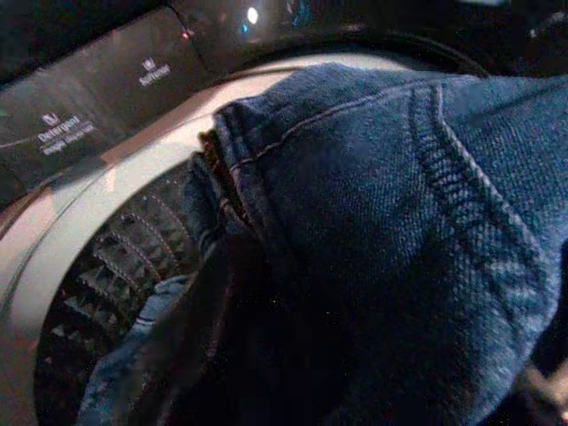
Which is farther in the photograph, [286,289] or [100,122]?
[100,122]

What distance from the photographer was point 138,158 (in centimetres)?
35.2

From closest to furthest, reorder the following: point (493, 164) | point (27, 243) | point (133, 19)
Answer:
point (493, 164) < point (133, 19) < point (27, 243)

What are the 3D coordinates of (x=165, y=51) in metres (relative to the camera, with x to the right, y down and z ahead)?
(-0.091, -0.124, 0.269)

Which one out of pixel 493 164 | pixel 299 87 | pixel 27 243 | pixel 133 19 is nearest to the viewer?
pixel 493 164

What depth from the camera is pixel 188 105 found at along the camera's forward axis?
13.36 inches

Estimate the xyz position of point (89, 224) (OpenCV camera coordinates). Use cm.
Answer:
(-19.4, 1.0, 35.1)

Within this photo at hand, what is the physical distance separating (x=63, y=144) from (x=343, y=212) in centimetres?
26.8

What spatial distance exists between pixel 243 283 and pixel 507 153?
5.7 cm

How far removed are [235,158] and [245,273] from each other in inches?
1.56

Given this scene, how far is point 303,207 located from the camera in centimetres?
8.5

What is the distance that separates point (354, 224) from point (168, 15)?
0.837 feet

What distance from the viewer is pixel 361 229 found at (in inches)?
2.82

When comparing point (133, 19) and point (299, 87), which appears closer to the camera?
point (299, 87)

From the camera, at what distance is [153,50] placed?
26.4cm

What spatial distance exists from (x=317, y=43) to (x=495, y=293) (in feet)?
0.981

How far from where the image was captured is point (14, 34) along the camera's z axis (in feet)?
0.700

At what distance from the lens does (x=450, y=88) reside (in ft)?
0.266

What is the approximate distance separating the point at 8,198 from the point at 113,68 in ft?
0.420

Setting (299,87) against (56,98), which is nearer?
(299,87)

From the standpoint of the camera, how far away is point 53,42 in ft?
0.747

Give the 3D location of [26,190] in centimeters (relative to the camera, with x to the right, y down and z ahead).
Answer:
(-20.1, -1.9, 27.5)

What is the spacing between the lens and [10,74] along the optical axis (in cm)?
22.5
